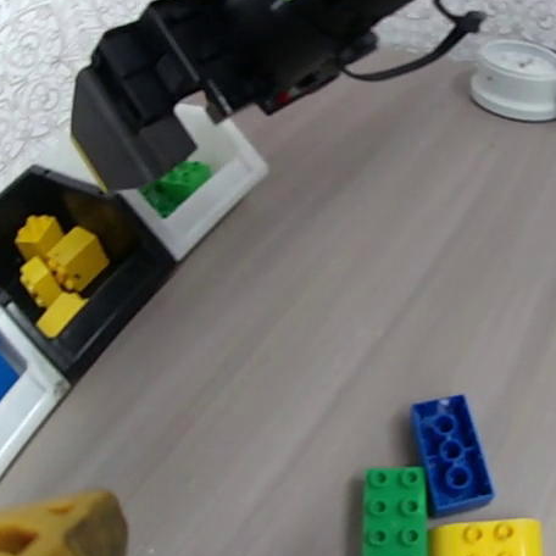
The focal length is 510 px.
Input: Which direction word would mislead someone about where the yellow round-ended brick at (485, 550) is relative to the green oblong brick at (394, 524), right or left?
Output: left
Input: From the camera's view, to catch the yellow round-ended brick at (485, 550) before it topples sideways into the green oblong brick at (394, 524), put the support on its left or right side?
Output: left
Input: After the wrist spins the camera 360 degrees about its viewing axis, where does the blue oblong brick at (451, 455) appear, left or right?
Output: right
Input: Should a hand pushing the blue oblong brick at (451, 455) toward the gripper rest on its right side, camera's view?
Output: yes
